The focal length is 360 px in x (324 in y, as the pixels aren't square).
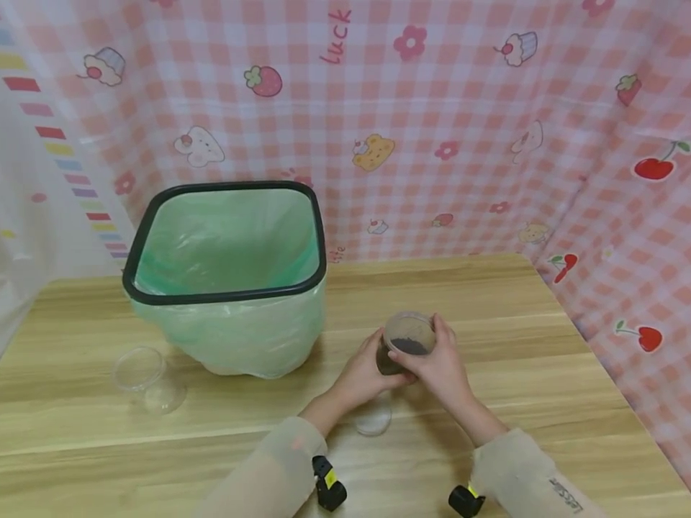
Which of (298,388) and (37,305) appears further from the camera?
(37,305)

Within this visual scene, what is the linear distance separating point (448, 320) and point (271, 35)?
1.886ft

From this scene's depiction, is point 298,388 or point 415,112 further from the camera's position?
point 298,388

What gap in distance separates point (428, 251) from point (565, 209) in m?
0.261

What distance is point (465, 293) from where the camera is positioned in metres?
0.726

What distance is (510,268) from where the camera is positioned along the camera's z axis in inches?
30.65

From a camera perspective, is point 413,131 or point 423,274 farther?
point 423,274

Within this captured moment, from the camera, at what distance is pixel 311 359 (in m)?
0.603

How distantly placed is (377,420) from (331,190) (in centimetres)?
41.1

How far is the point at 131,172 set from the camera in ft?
1.618

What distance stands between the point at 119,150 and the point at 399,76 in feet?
1.234

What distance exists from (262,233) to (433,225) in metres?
0.341

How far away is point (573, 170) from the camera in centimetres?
60.4

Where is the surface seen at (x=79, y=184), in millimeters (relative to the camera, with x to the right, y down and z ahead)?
(-409, -128, 545)

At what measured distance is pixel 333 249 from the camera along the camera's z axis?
73.6 cm

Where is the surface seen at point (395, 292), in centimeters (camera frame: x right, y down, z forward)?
(10.2, 7.5, 73.9)

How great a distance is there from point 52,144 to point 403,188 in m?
0.525

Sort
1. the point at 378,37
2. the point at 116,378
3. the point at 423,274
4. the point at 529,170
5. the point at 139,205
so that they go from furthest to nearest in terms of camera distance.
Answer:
the point at 423,274
the point at 529,170
the point at 139,205
the point at 116,378
the point at 378,37

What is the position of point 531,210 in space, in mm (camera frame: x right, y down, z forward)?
(358, -103, 701)

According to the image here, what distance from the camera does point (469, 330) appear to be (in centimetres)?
67.1

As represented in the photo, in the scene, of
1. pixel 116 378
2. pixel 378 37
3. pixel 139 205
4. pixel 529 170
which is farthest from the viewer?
pixel 529 170

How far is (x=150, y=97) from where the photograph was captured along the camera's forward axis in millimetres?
454

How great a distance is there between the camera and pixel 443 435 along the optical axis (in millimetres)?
525
